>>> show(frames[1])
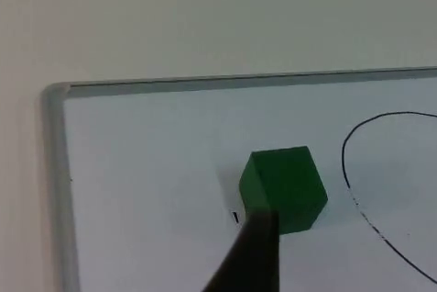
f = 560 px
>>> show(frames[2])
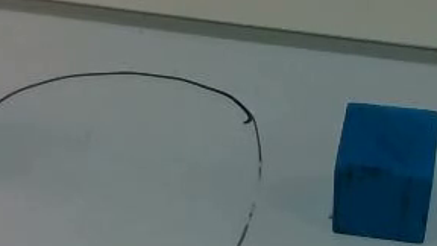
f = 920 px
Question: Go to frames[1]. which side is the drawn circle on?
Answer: right

